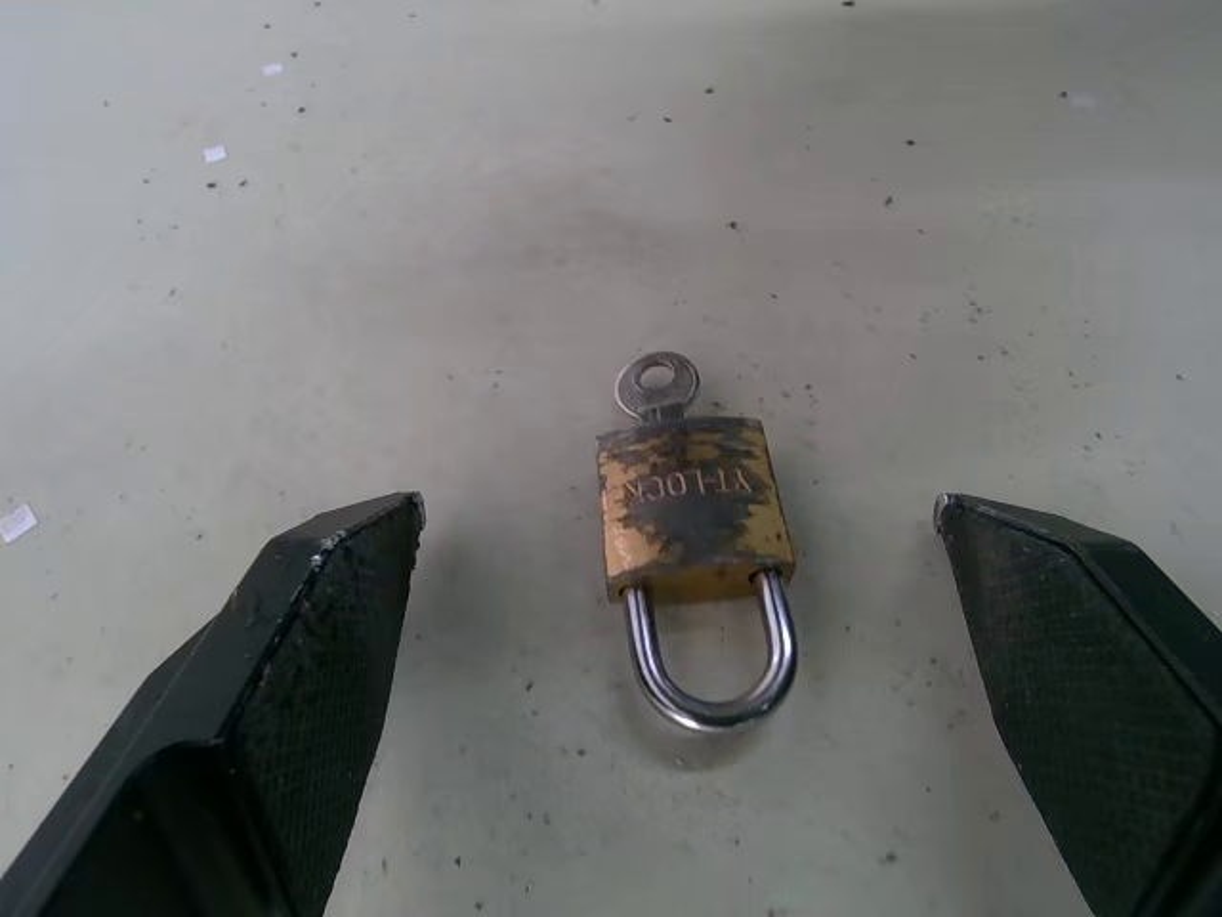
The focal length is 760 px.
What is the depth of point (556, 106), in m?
0.164
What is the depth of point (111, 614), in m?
0.102
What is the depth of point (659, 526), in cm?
9.5
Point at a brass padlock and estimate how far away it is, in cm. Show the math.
Location: (694, 520)
Edge pixels: (606, 547), (786, 534)
Size in pixels = √((786 - 606)² + (547 - 534)²) = 180 px
Physical size ≈ 2.3 cm
Distance from the camera = focal length × physical size / size in pixels = 760 × 2.3 / 180 = 9.7 cm
